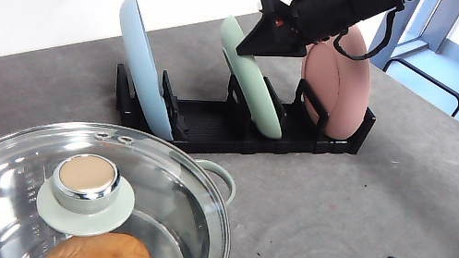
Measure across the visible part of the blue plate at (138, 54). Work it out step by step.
True size ~ 3.2 cm
Opposite edges: (130, 73), (155, 66)
Size in pixels = sqrt((155 - 130)**2 + (73 - 66)**2) = 26 px
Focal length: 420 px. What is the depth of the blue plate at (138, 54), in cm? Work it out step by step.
Distance = focal length * true size / size in pixels = 420 * 3.2 / 26 = 51.7 cm
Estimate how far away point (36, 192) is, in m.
0.409
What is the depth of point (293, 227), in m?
0.585
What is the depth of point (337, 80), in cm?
63.1
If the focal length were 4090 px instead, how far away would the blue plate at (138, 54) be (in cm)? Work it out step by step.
Distance = focal length * true size / size in pixels = 4090 * 3.2 / 26 = 503.4 cm
